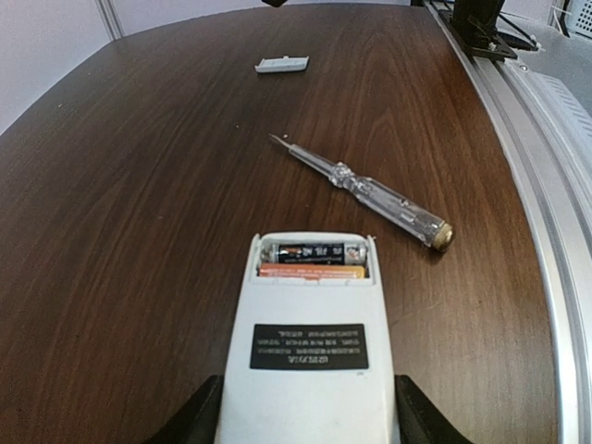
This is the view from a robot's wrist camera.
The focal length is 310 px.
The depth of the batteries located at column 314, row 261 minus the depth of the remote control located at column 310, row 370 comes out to 43 millimeters.
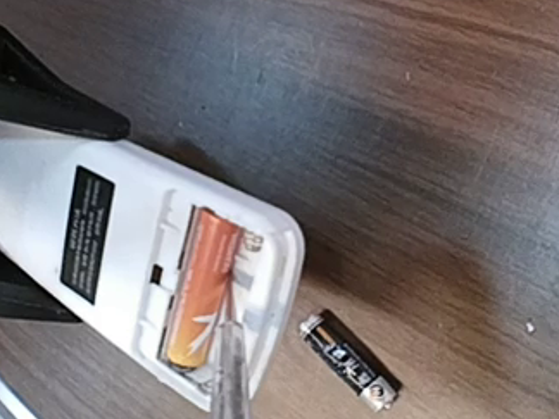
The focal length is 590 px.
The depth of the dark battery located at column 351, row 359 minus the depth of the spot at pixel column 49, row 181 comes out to 36 millimeters.
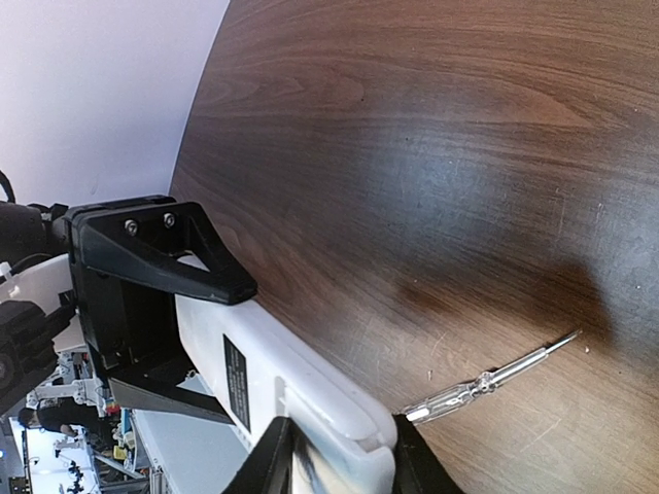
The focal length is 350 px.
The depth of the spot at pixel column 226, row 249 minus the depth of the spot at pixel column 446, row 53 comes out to -72 millimeters.
